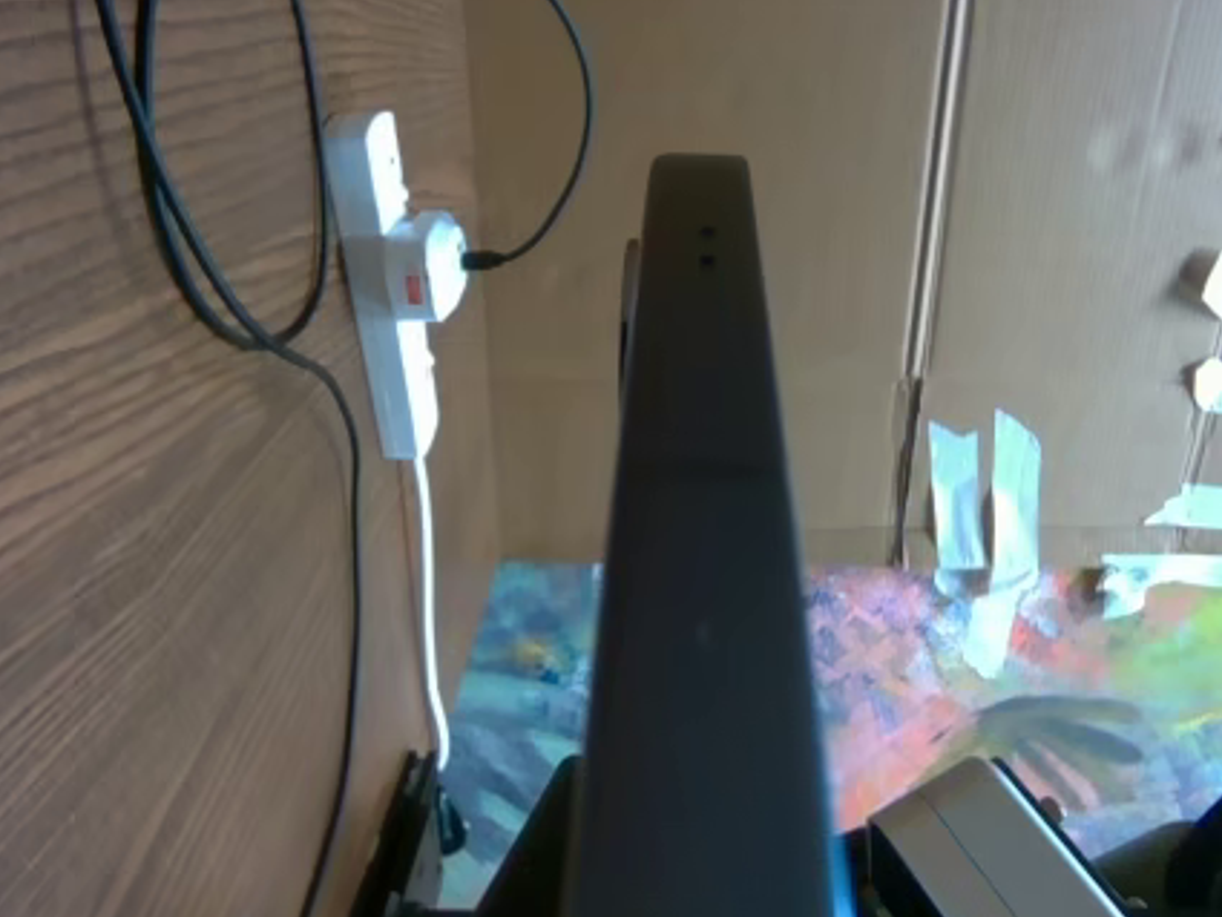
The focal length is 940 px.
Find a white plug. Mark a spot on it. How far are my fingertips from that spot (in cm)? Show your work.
Where the fingertips would meet: pixel (619, 803), depth ≈ 9.5 cm
White plug: pixel (401, 245), depth ≈ 50.2 cm
Forward = object depth - fingertip depth = 50.2 - 9.5 = 40.7 cm
Right of the fingertips ≈ -12.2 cm
Down from the fingertips ≈ -15.6 cm
Straight-line distance = √(forward² + right² + down²) = √(40.7² + (-12.2)² + (-15.6)²) = 45.3 cm
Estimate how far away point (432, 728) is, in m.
0.712
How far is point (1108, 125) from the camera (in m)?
0.878
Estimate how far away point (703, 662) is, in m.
0.067
